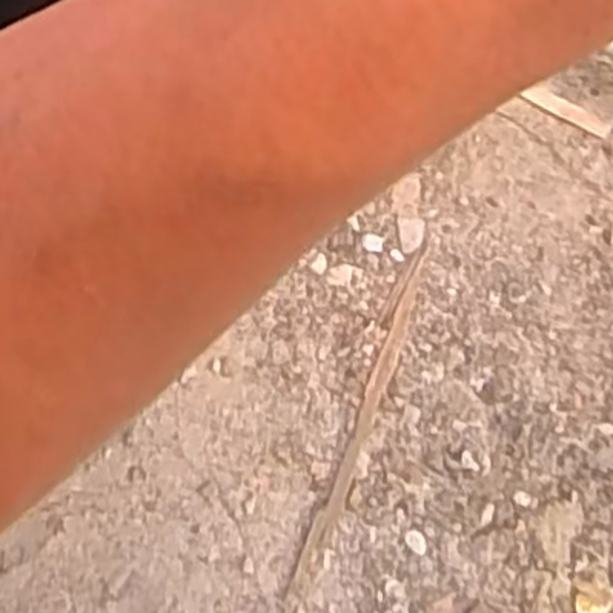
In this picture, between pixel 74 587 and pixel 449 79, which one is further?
pixel 74 587

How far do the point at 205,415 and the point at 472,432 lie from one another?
0.15 metres

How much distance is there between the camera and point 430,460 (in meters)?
0.56

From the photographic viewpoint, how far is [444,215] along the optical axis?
2.060 feet

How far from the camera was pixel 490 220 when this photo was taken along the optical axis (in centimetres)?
62.7

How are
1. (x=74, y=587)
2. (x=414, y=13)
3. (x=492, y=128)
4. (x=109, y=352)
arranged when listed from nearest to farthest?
(x=414, y=13) → (x=109, y=352) → (x=74, y=587) → (x=492, y=128)

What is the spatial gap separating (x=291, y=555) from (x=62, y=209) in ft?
1.42

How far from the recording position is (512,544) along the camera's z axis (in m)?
0.54

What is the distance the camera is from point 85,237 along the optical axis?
12.7 centimetres

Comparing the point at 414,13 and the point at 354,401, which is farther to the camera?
the point at 354,401

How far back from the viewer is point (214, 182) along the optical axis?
0.391 feet

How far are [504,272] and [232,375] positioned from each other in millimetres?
178

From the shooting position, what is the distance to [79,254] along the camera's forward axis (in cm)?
12.8

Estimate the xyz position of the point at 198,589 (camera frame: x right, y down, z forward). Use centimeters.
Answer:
(-5.6, 14.4, 52.8)

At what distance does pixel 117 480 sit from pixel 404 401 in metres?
0.17

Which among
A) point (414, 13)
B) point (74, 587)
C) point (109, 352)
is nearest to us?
point (414, 13)

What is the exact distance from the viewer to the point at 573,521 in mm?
547

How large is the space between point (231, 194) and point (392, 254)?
19.61 inches

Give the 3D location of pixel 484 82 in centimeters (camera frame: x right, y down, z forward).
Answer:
(2.1, -2.6, 11.5)

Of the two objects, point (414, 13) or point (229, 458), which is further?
point (229, 458)

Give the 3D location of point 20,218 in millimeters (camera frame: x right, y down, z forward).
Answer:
(-38, -12, 130)

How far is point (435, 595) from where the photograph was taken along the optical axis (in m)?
0.53

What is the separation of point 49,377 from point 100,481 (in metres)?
0.42
